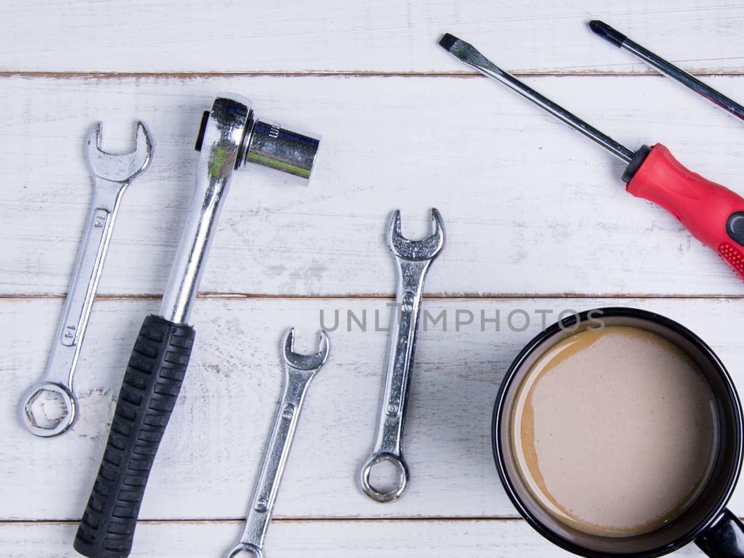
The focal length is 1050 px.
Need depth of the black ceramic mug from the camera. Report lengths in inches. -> 14.9 in
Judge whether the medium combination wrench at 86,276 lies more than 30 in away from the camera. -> no
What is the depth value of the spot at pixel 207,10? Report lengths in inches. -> 17.4 in
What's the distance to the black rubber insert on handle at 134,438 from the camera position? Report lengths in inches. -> 16.1 in
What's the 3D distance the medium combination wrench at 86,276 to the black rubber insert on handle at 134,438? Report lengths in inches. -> 3.0 in
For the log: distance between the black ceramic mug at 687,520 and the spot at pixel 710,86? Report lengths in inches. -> 7.4 in
